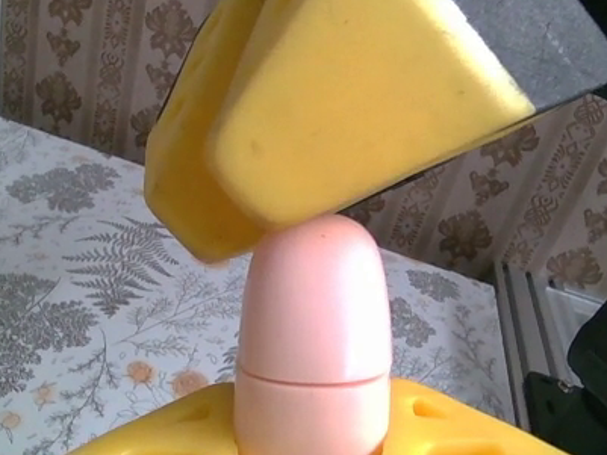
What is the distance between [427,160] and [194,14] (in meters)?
0.68

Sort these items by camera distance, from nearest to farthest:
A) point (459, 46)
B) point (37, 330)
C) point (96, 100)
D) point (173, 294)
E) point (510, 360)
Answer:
1. point (459, 46)
2. point (37, 330)
3. point (173, 294)
4. point (510, 360)
5. point (96, 100)

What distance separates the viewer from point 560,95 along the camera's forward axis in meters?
0.08

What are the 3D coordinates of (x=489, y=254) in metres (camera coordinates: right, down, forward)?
(0.234, 0.033, 0.747)

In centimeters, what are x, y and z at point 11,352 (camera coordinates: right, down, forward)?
(-21.1, 9.0, 42.5)

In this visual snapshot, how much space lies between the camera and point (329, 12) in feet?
0.22

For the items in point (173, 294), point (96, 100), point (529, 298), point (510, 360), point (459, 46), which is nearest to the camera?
point (459, 46)

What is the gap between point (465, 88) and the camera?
0.07 meters

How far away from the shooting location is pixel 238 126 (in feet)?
0.23

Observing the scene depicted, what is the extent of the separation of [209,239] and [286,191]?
2.5 centimetres

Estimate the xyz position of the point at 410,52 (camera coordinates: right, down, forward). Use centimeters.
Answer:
(1.3, -2.1, 7.0)

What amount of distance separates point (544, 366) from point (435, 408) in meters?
0.56

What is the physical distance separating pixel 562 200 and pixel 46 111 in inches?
26.70

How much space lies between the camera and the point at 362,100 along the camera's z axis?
0.233 feet

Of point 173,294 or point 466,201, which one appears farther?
point 466,201

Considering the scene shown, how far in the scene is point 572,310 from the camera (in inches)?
27.24

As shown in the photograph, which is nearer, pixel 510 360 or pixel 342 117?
pixel 342 117

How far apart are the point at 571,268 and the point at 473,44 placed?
0.73 m

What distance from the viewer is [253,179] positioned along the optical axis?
7.3 cm

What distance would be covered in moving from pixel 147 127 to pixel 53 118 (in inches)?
5.56

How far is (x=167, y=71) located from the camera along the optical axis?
0.73 metres

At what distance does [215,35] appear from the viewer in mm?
114
